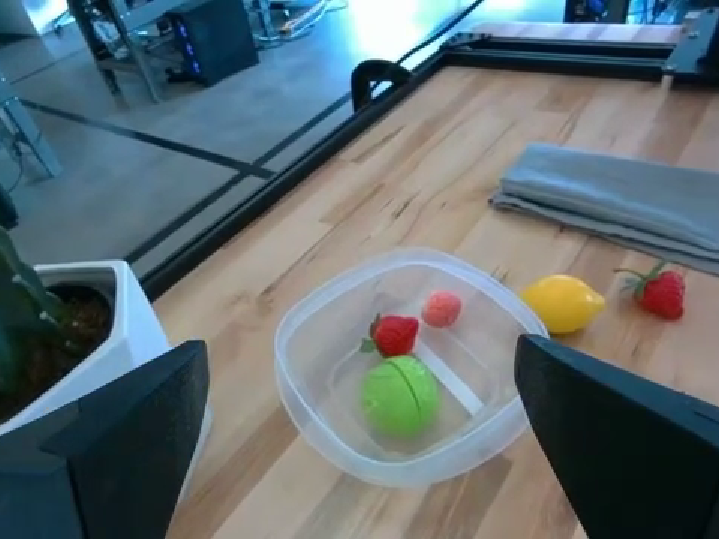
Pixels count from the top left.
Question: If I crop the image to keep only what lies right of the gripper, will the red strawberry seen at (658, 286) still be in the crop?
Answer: Yes

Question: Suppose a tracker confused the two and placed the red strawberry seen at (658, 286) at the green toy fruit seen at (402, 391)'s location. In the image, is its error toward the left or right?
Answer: Left

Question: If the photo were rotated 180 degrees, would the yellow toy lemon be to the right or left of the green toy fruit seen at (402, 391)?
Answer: Left

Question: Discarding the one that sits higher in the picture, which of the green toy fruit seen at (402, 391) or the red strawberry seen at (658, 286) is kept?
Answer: The green toy fruit

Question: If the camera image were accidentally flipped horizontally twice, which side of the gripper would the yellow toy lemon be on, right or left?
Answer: Right

